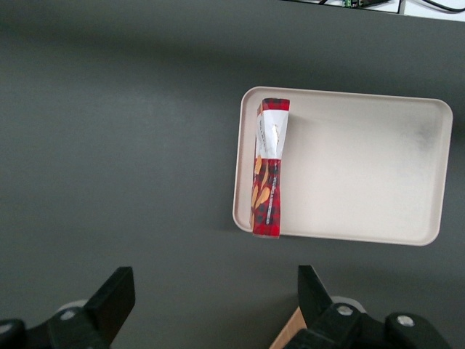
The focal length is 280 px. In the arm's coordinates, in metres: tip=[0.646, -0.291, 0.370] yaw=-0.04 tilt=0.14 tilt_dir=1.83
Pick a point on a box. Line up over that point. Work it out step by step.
Box: at (269, 177)
Spot straight below the gripper: (235, 200)
Gap right in the picture ≈ 0.054 m
Gap up in the picture ≈ 0.044 m
Picture right, in the arm's axes = (cos(yaw), sin(yaw)) = (cos(-0.04), sin(-0.04)) = (0.999, -0.040)
Picture up, in the arm's axes = (-sin(yaw), cos(yaw)) = (0.040, 0.999)
Move = gap right × picture right + gap up × picture up = 0.054 × (0.999, -0.040) + 0.044 × (0.040, 0.999) = (0.056, 0.042) m
Target = tip + move = (0.646, -0.291) + (0.056, 0.042) = (0.702, -0.249) m
Distance to move = √(0.056² + 0.042²) = 0.070 m
Lined up to begin with (within 0.02 m)? 0.070 ≥ 0.02, so no
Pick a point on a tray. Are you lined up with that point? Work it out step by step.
Tray: at (363, 166)
Spot straight below the gripper: (235, 200)
Gap right in the picture ≈ 0.234 m
Gap up in the picture ≈ 0.059 m
Picture right, in the arm's axes = (cos(yaw), sin(yaw)) = (cos(-0.04), sin(-0.04)) = (0.999, -0.040)
Picture up, in the arm's axes = (-sin(yaw), cos(yaw)) = (0.040, 0.999)
Move = gap right × picture right + gap up × picture up = 0.234 × (0.999, -0.040) + 0.059 × (0.040, 0.999) = (0.236, 0.050) m
Target = tip + move = (0.646, -0.291) + (0.236, 0.050) = (0.882, -0.241) m
Distance to move = √(0.236² + 0.050²) = 0.241 m
Lined up (within 0.02 m)? 0.241 ≥ 0.02, so no
